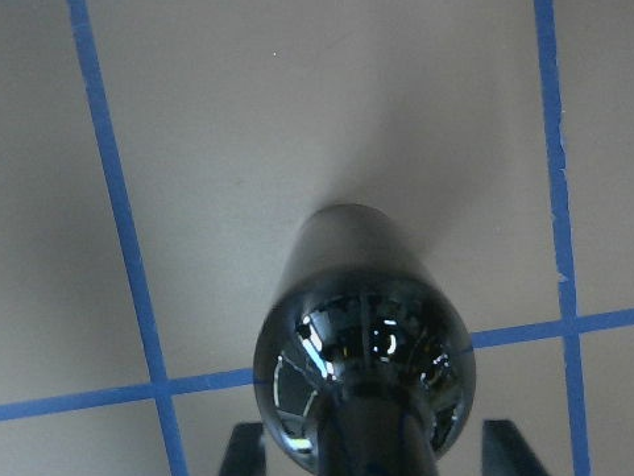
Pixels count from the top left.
Estimate how far from the lens point (501, 377) is. Approximately 35.6 centimeters.
Estimate the true distance between point (436, 383) and point (501, 377). Approximately 19.4 centimeters.
Point (371, 13) vs point (436, 383): how much deeper into the scene is the first? It's 13.5 centimeters deeper.
Point (342, 439) and point (216, 157): which of them is farther from the lens? Point (216, 157) sits farther back.
